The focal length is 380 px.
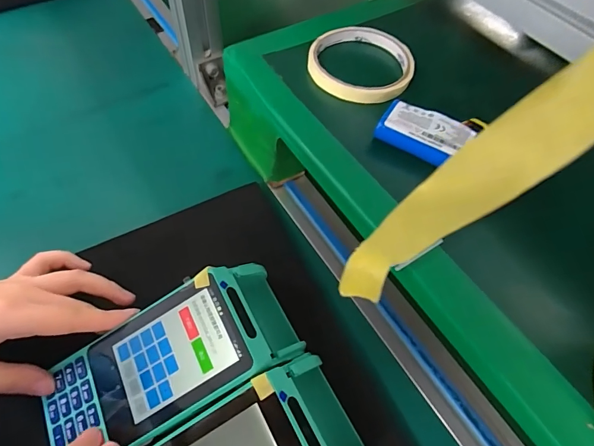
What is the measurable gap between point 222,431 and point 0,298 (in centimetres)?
16.0

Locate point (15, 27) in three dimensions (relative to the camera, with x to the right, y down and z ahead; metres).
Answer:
(-0.400, -0.277, 0.498)

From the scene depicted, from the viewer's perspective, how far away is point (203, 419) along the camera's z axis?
227 millimetres

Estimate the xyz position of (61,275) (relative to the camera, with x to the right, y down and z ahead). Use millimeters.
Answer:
(-172, 38, 266)

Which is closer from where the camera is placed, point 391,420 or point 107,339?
point 107,339

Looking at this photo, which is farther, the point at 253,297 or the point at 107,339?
the point at 253,297

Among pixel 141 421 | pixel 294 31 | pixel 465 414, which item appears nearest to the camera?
pixel 141 421

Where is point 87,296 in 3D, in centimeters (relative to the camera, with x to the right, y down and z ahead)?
(-15.5, 5.4, 27.2)

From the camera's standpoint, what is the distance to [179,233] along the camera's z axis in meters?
0.346

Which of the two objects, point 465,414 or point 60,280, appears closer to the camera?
point 60,280

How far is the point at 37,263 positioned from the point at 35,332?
0.062 m

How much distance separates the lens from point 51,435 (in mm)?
237

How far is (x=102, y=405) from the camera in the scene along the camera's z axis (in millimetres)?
241

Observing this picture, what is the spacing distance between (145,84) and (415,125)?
1.110 feet

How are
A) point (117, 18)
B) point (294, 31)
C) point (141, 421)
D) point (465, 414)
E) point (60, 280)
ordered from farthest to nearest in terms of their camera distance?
1. point (117, 18)
2. point (294, 31)
3. point (465, 414)
4. point (60, 280)
5. point (141, 421)

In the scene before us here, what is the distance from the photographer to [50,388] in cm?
24.6

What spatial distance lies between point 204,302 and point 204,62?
29.1 cm

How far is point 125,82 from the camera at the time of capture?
1.476ft

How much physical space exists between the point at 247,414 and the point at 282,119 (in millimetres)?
204

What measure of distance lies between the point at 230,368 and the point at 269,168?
0.189 m

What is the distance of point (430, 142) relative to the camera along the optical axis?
10.36 inches

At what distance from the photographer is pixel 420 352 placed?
31.4 centimetres

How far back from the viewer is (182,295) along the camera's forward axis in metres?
0.258
